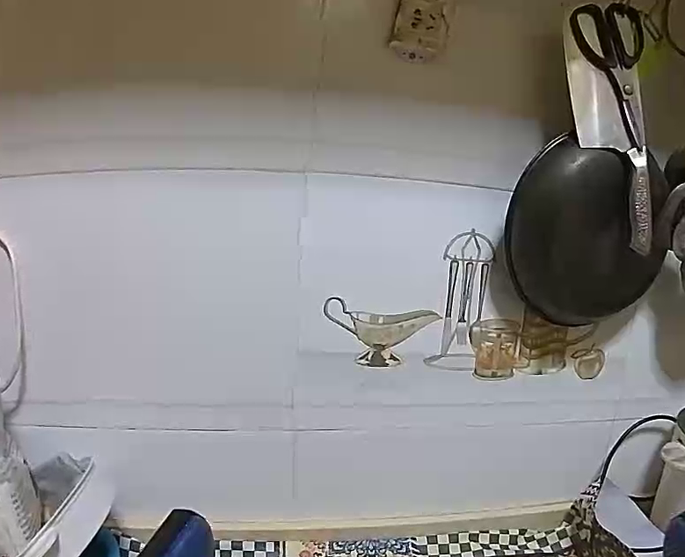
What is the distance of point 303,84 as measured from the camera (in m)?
0.561

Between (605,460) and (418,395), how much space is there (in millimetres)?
315

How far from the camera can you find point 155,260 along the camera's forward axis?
1.877ft

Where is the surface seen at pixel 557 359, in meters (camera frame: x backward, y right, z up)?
(-0.647, 0.273, -0.100)

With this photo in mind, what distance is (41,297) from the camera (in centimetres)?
56.1

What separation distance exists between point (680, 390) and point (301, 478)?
0.566 metres

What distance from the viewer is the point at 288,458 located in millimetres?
625

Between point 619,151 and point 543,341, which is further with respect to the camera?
point 543,341

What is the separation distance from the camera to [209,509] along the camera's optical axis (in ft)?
2.040

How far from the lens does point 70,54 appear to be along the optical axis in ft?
1.713

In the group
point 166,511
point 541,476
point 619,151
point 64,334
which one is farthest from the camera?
point 541,476

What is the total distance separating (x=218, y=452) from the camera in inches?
24.17

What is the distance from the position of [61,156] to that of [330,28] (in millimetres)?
323

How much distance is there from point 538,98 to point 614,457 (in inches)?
20.15

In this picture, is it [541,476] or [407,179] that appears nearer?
[407,179]

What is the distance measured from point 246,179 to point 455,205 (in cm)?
23.4

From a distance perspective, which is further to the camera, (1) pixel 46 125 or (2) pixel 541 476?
(2) pixel 541 476

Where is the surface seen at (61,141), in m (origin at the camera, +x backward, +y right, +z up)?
(-0.537, -0.318, 0.162)

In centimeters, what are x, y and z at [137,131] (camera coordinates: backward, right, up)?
(-54.8, -22.6, 16.4)

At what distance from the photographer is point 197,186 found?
56.6 centimetres

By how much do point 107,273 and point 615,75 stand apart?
0.591 metres

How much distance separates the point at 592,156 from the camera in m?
0.526

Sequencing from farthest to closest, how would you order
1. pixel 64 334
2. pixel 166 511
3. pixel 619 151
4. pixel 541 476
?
pixel 541 476, pixel 166 511, pixel 64 334, pixel 619 151
